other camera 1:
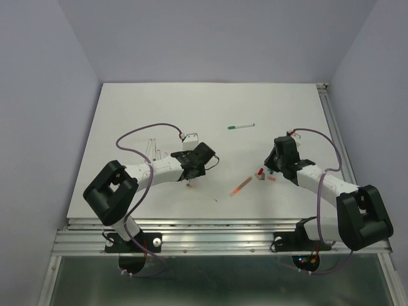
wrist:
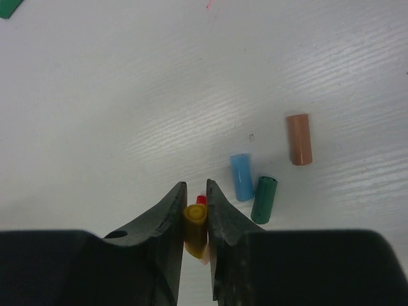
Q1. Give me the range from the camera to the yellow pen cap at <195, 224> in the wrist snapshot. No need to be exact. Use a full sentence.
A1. Measured from the camera, the yellow pen cap at <195, 224> in the wrist snapshot is 12 cm away.

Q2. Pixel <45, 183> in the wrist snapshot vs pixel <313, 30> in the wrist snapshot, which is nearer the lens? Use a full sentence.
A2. For pixel <45, 183> in the wrist snapshot versus pixel <313, 30> in the wrist snapshot, closer to the camera is pixel <313, 30> in the wrist snapshot.

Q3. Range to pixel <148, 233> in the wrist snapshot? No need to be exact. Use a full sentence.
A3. From where the picture was taken, pixel <148, 233> in the wrist snapshot is about 8 cm away.

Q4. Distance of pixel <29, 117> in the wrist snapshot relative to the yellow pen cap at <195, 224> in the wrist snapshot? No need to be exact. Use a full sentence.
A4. From the yellow pen cap at <195, 224> in the wrist snapshot to pixel <29, 117> in the wrist snapshot it is 21 cm.

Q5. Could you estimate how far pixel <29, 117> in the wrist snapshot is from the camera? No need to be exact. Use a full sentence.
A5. The range from the camera to pixel <29, 117> in the wrist snapshot is 24 cm.

